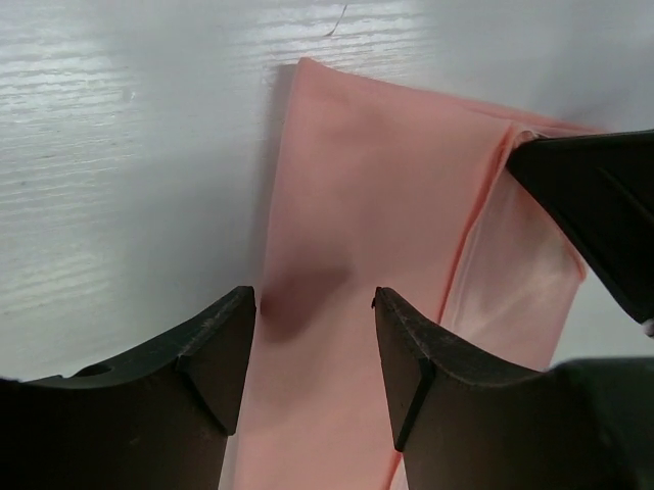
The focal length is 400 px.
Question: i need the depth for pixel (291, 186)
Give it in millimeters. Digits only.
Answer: 153

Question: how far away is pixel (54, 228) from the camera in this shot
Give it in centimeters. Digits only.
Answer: 13

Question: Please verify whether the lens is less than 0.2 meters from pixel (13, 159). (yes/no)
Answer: Yes.

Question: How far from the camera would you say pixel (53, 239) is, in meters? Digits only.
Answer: 0.13

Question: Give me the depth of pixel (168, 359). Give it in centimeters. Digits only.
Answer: 8

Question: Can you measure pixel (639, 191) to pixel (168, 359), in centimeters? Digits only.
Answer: 15

